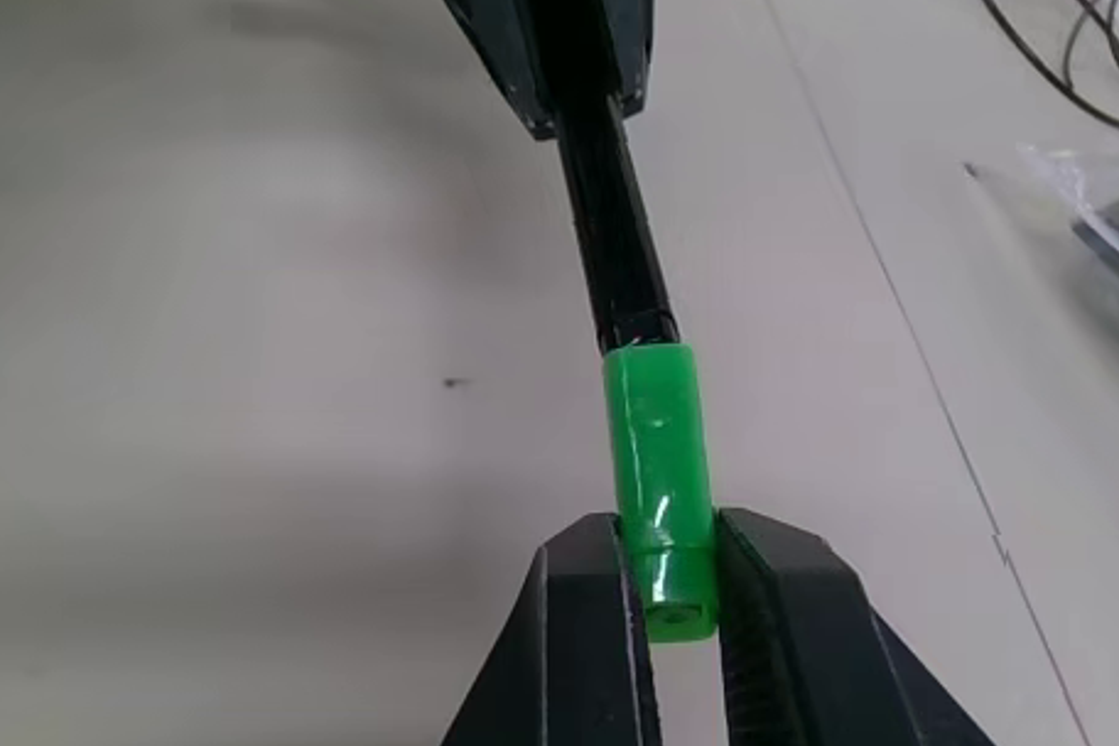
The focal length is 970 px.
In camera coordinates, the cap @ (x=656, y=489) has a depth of 0.102 meters.
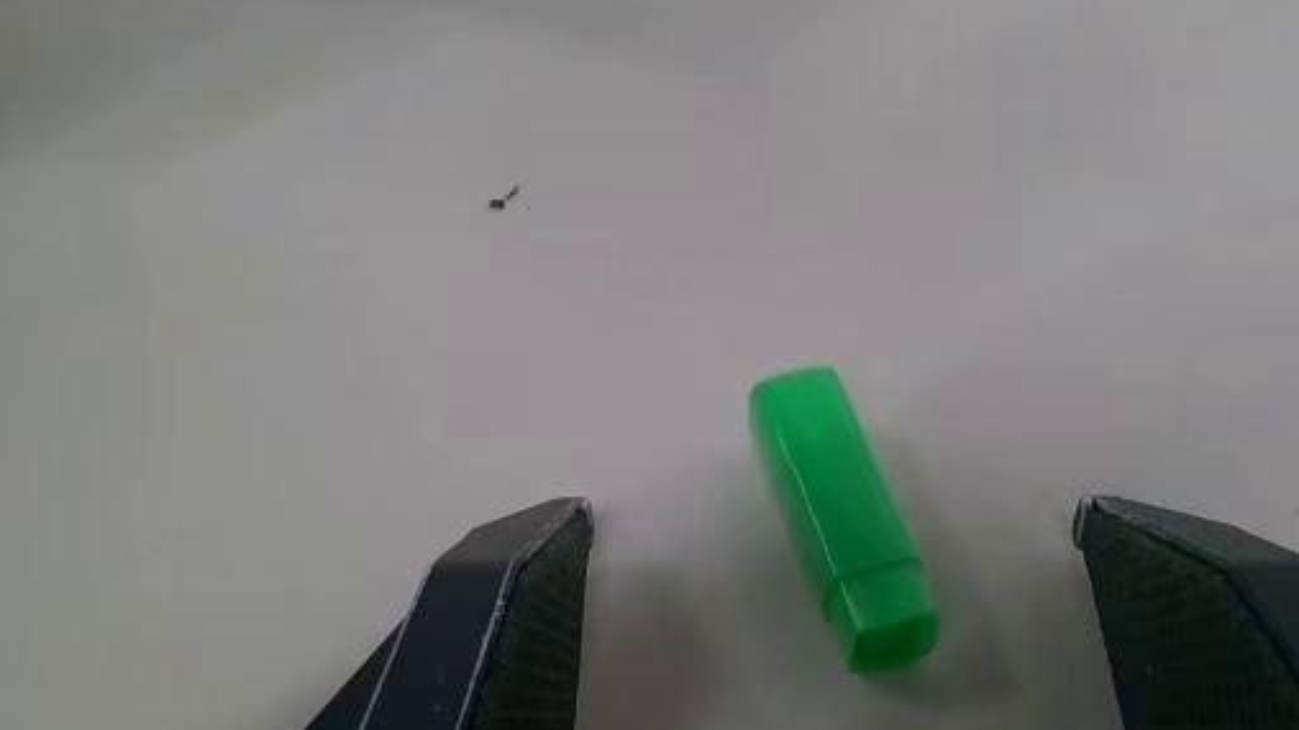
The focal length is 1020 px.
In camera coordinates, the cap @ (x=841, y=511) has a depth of 0.098 meters.
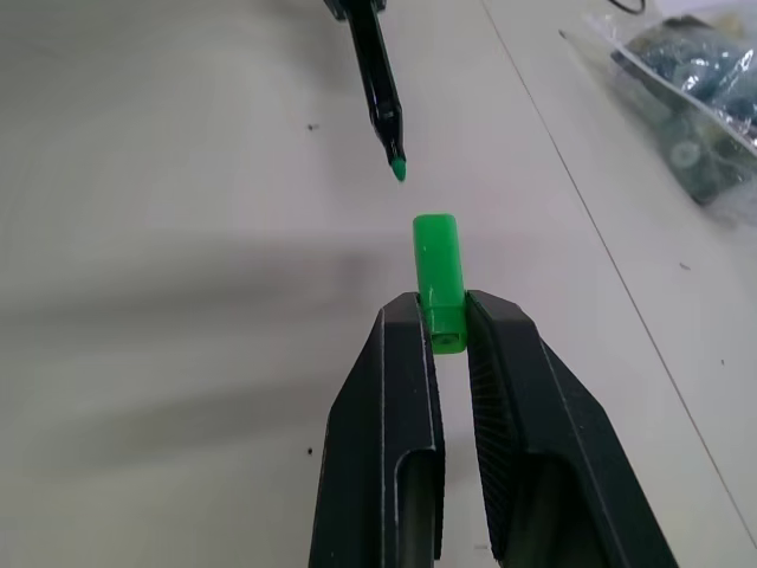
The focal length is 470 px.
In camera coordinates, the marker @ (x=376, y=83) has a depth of 0.179 meters.
